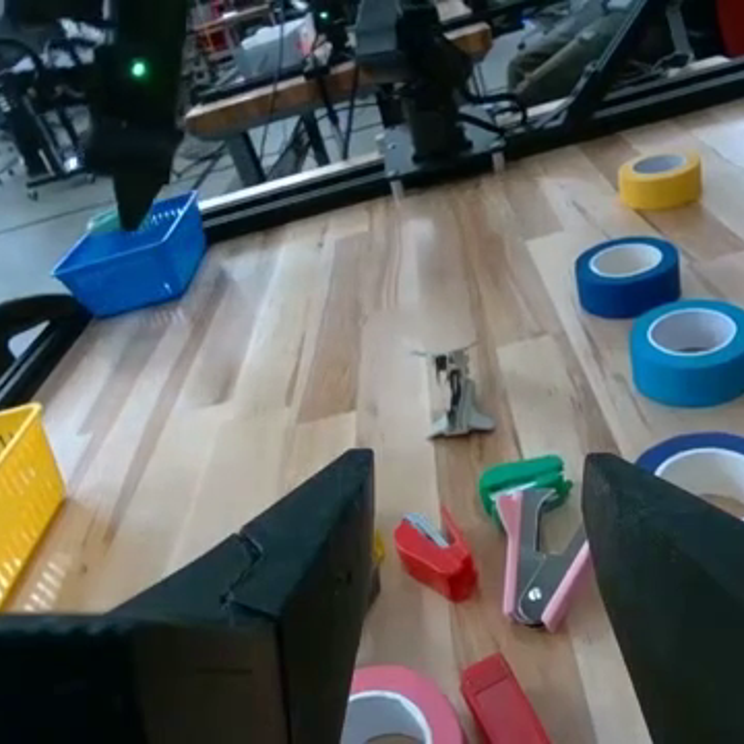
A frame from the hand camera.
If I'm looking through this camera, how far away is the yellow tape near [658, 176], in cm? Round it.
51 cm or so.
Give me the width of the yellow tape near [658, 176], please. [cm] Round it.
Looks like 6 cm.
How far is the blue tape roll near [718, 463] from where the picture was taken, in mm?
Somewhere near 266 mm.
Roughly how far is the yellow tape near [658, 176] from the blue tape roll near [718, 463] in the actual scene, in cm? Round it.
They're about 31 cm apart.
